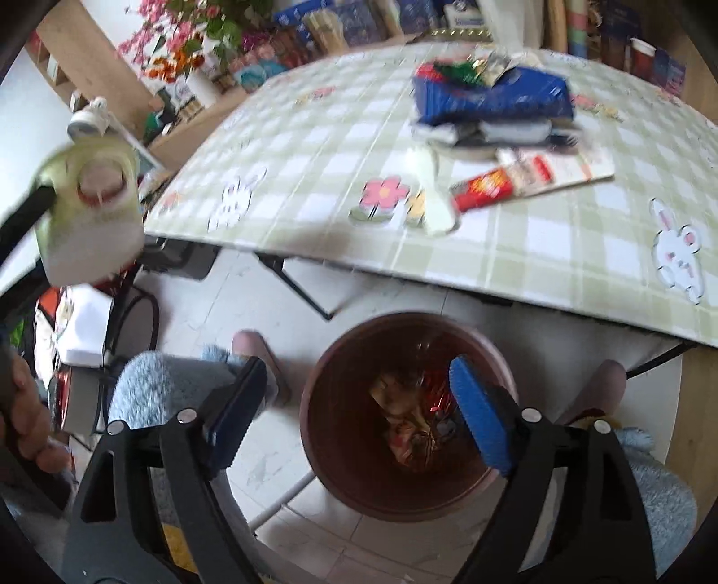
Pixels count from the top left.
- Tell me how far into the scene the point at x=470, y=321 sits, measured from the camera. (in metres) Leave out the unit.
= 0.64
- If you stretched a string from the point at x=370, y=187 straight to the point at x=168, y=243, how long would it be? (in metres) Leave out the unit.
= 0.97
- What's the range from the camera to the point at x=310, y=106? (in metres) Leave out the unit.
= 0.37
